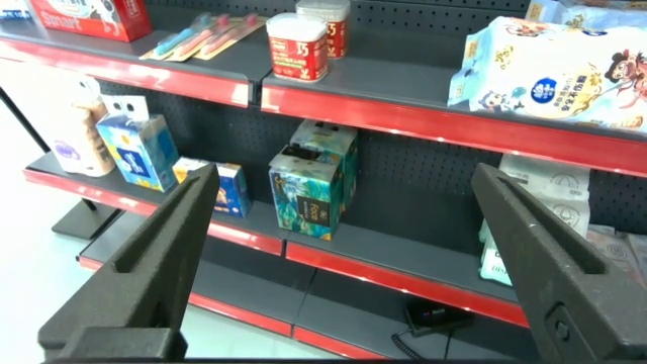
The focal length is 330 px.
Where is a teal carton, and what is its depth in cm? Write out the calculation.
Pixel: (310, 192)
Edges: (272, 188), (342, 197)
Size in pixels = sqrt((342 - 272)^2 + (197 - 188)^2) = 71 px
Actual size ≈ 15.0 cm
Depth = focal length * actual size / size in pixels = 330 * 15.0 / 71 = 69.7 cm
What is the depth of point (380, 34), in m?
0.633
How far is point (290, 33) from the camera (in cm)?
46.0
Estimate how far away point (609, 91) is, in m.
0.376
